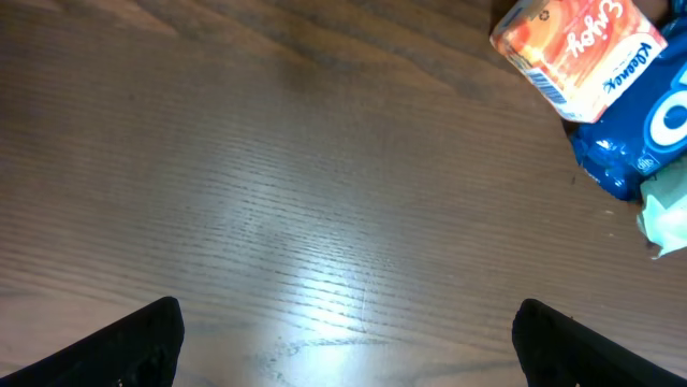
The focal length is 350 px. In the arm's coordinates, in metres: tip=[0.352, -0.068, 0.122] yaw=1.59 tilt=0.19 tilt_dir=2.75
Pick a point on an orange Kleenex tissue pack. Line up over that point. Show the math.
Orange Kleenex tissue pack: at (583, 44)
Where the gripper would land: (329, 188)
Error right in the image ≈ 0.127 m
Error up in the image ≈ 0.084 m
Image right, in the arm's axes = (cos(yaw), sin(yaw)) = (cos(1.59), sin(1.59)) = (-0.019, 1.000)
Image up, in the arm's axes = (-sin(yaw), cos(yaw)) = (-1.000, -0.019)
Move = error right · image right + error up · image up = 0.127 · (-0.019, 1.000) + 0.084 · (-1.000, -0.019) = (-0.086, 0.125) m
Target = tip + move = (0.352, -0.068) + (-0.086, 0.125) = (0.266, 0.057) m
Length of the move = √((-0.086)² + 0.125²) = 0.152 m
Lined up before the move (within 0.02 m)? 0.152 ≥ 0.02, so no
